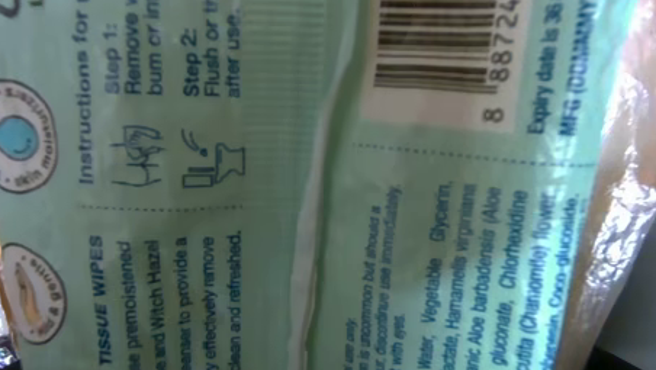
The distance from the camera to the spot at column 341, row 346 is 60 millimetres.
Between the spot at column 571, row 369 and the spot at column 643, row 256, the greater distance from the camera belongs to the spot at column 643, row 256.
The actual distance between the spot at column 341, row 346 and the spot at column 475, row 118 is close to 32 millimetres.
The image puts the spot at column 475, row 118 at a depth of 51 millimetres.
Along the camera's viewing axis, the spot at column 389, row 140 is 53 millimetres out.
